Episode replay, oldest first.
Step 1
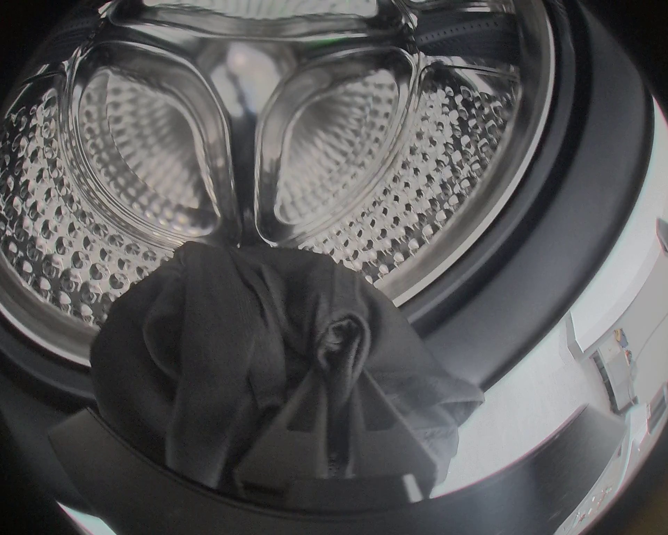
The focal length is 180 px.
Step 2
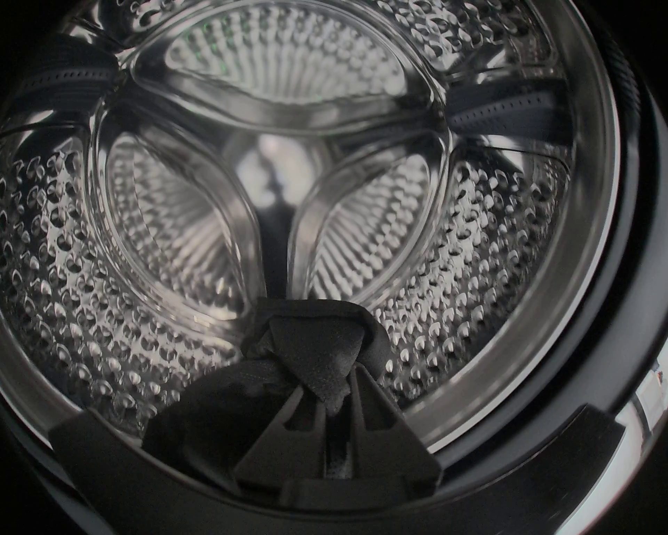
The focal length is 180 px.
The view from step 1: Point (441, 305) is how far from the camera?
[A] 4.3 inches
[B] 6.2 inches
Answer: [A] 4.3 inches
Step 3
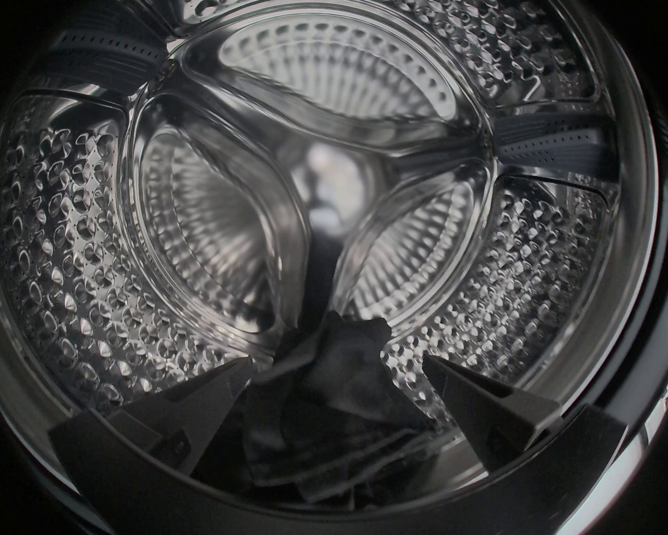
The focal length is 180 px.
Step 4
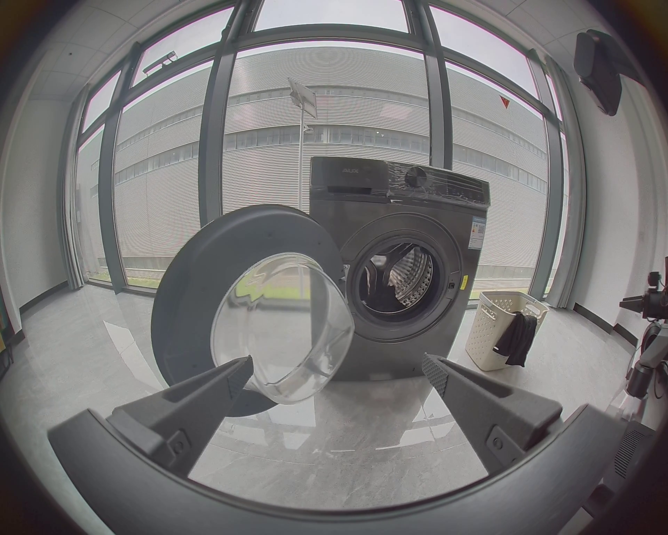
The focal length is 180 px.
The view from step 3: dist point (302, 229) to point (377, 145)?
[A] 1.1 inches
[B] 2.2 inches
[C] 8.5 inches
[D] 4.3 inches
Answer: [D] 4.3 inches
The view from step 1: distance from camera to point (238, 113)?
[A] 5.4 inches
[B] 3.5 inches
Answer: [A] 5.4 inches
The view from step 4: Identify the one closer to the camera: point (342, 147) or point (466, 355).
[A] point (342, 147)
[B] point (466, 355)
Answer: [B] point (466, 355)
